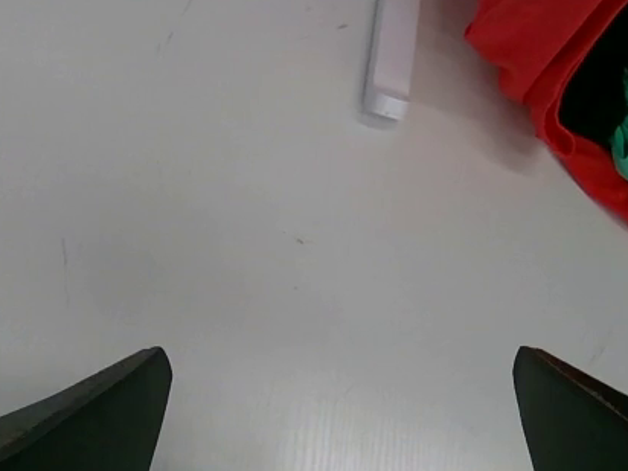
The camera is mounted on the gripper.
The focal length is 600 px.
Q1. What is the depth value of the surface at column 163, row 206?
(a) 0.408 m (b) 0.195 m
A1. a

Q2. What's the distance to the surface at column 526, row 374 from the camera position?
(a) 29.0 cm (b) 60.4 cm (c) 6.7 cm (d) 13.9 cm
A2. d

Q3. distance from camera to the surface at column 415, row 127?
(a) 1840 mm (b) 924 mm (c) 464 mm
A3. c

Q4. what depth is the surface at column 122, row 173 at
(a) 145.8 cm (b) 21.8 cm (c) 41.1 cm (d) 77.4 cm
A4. c

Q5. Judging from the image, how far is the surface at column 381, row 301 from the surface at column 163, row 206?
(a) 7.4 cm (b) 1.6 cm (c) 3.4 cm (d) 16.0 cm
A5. d

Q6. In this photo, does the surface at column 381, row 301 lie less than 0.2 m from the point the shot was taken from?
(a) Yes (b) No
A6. b

